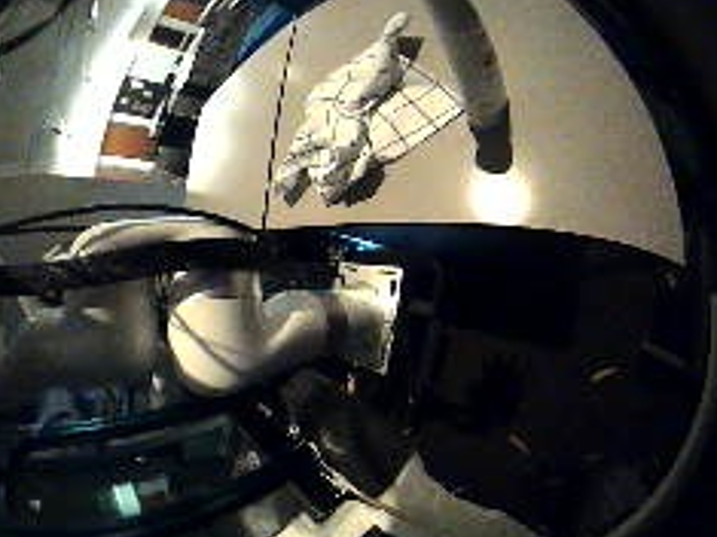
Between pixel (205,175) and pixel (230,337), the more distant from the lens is pixel (205,175).
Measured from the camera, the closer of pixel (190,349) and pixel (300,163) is pixel (190,349).
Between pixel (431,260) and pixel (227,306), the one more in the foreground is pixel (227,306).
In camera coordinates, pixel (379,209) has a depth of 37.9 cm.
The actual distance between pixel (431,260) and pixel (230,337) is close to 78.7 cm.
